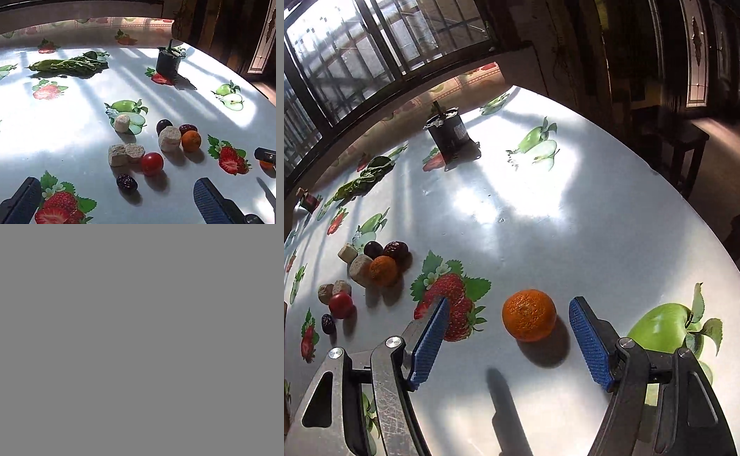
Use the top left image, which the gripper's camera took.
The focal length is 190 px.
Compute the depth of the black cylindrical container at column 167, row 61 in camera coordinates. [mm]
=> 444 mm.
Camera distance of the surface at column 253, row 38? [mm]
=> 1969 mm.
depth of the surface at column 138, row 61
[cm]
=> 52.0 cm.
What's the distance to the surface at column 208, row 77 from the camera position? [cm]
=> 48.8 cm.
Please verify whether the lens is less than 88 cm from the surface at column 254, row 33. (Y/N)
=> N.
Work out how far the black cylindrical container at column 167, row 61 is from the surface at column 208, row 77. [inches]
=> 5.2 in.
